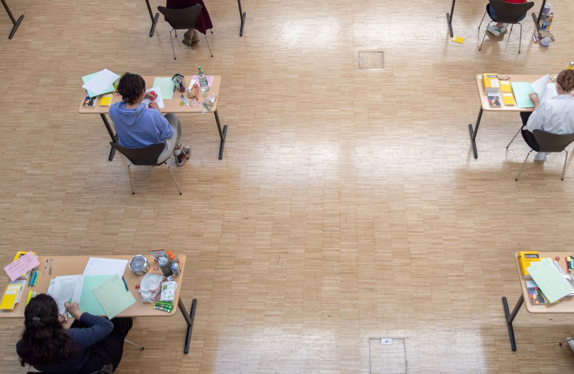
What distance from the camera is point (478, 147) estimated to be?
275 inches

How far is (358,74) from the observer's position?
7920 mm

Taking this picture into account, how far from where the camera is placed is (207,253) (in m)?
6.50

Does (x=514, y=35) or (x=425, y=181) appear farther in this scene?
(x=514, y=35)

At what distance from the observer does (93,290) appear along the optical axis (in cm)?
519

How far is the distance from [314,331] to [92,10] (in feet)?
21.5

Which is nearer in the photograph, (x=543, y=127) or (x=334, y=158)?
(x=543, y=127)

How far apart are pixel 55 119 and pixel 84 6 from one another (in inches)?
97.8

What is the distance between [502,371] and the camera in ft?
17.6

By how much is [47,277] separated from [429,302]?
12.2ft

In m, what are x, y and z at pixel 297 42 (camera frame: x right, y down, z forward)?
(0.17, -2.24, 8.46)

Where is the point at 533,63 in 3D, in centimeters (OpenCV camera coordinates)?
(365, -183, 774)

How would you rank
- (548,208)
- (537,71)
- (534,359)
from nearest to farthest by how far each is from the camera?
(534,359)
(548,208)
(537,71)

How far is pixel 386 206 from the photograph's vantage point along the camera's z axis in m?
6.61

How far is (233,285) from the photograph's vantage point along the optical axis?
6230mm

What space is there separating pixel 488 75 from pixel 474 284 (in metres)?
2.55

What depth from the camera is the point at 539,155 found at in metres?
6.85

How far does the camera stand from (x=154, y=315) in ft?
17.7

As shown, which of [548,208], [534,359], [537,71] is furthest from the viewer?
[537,71]

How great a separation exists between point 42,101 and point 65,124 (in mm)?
613

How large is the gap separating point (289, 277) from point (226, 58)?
147 inches

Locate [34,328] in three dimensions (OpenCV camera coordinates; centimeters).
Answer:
(-185, 104, 450)
